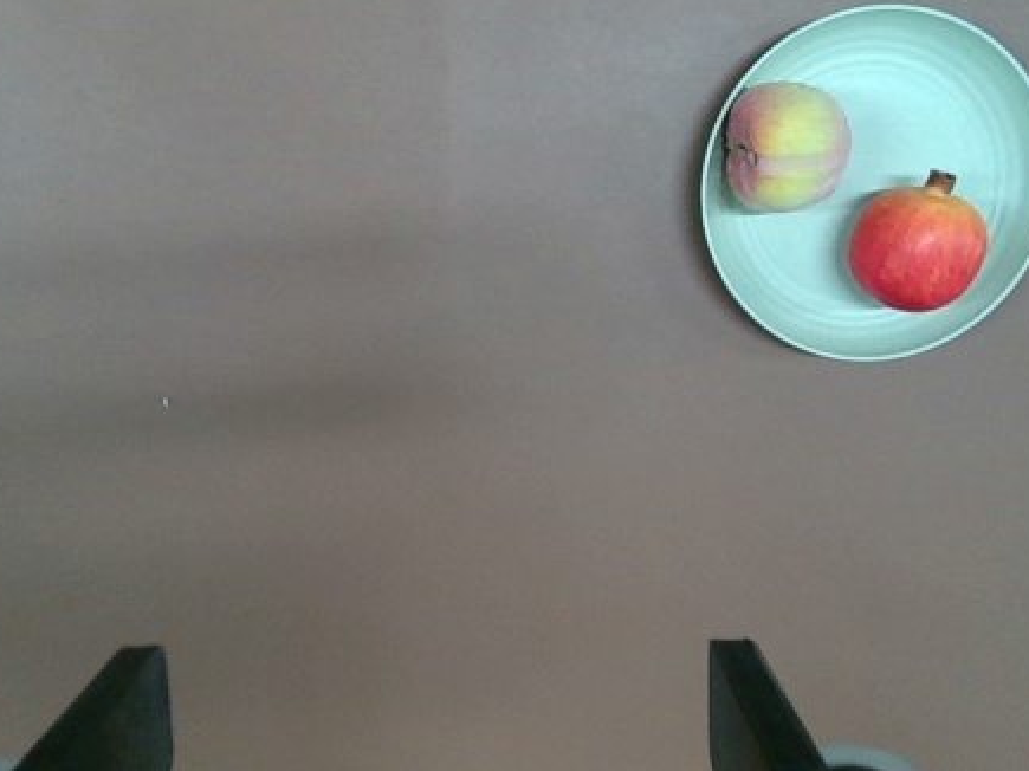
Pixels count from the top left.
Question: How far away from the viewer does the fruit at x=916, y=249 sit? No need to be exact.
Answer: 55cm

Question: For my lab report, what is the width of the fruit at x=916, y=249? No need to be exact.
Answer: 8cm

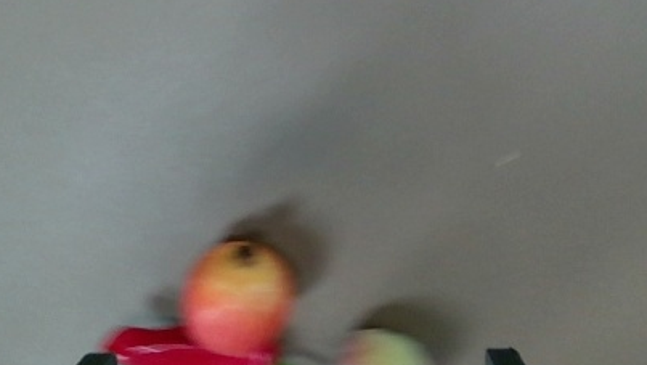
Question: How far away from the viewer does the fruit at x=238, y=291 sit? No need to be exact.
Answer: 43cm

